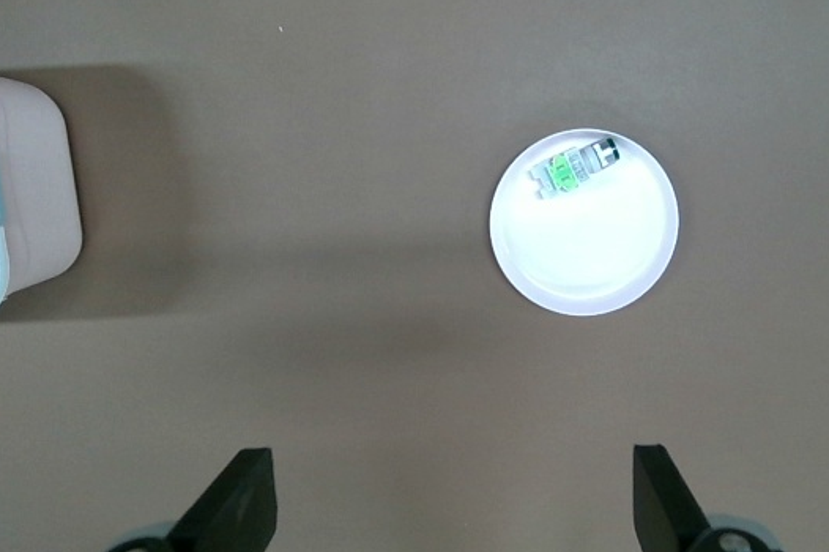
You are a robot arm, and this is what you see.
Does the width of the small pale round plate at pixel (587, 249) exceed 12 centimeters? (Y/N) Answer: Y
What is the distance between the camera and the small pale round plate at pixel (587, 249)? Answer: 617 millimeters
